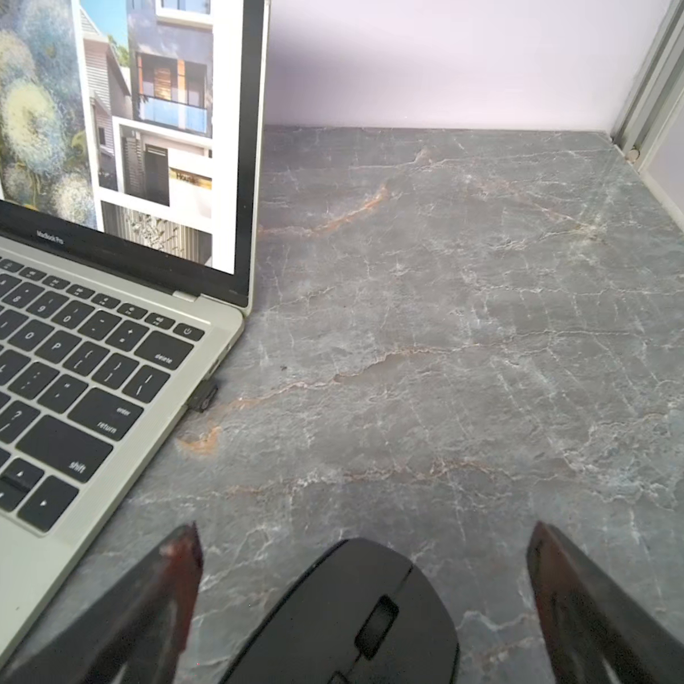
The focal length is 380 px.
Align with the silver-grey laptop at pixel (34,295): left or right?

left

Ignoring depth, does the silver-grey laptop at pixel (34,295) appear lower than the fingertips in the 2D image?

no

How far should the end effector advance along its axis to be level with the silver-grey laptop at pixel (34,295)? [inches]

approx. 5.5 inches

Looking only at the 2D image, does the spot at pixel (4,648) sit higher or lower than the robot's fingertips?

lower

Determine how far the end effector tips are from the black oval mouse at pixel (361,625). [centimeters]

approx. 4.1 centimeters

